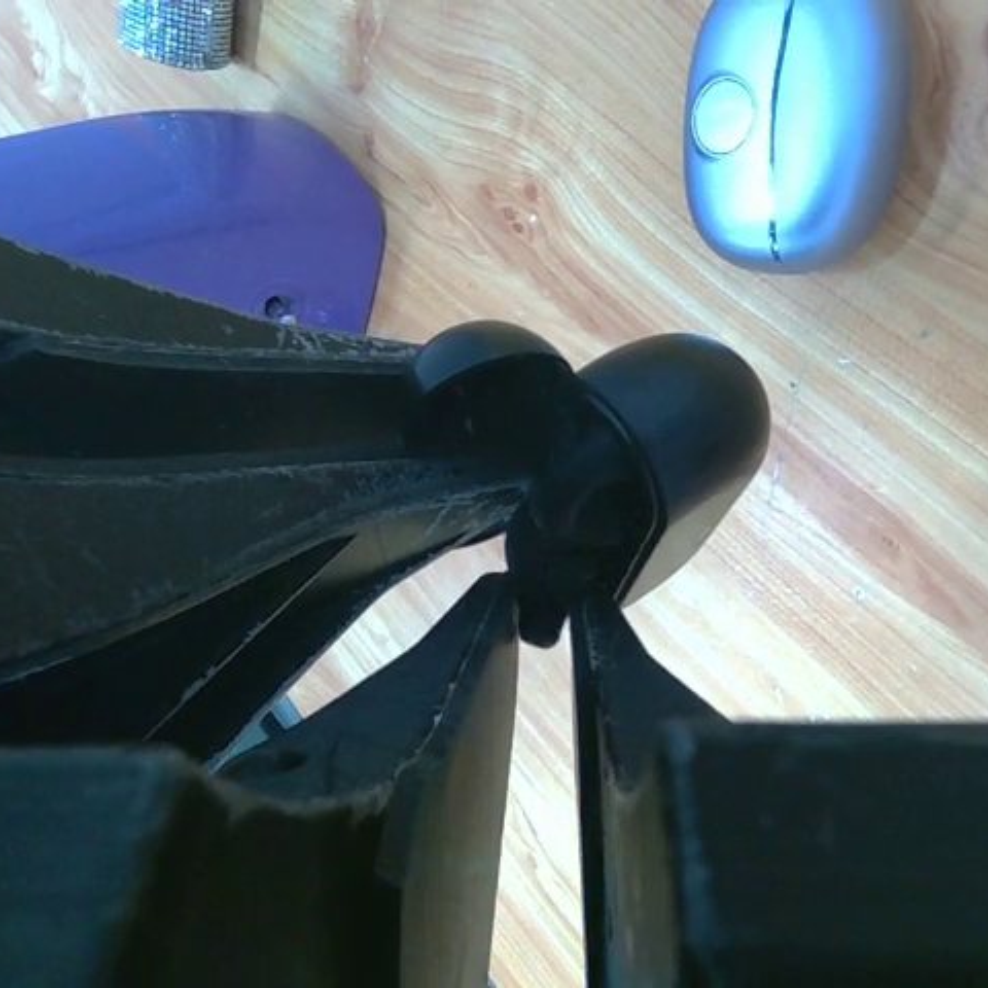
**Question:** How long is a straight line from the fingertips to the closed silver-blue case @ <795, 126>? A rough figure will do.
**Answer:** 11 centimetres.

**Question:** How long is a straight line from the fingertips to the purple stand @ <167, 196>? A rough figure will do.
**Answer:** 20 centimetres.

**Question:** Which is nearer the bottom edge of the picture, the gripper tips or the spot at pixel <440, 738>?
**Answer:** The spot at pixel <440, 738>.

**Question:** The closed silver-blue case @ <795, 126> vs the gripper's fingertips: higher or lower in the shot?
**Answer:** Higher.

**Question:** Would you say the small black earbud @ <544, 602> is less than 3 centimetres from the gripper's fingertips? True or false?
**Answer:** True.

